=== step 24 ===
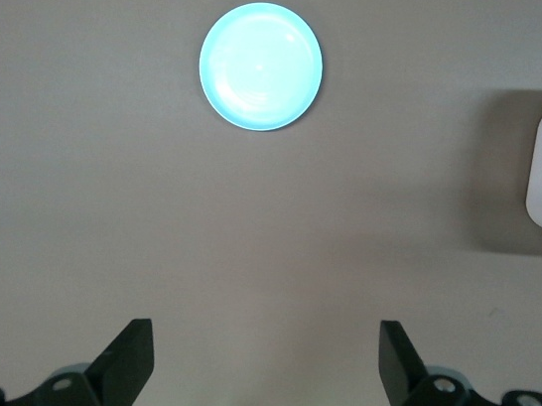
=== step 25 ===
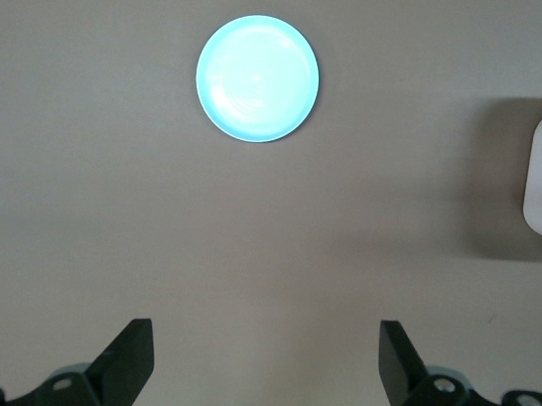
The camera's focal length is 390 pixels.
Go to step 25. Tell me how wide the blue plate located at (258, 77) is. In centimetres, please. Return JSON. {"value_cm": 19}
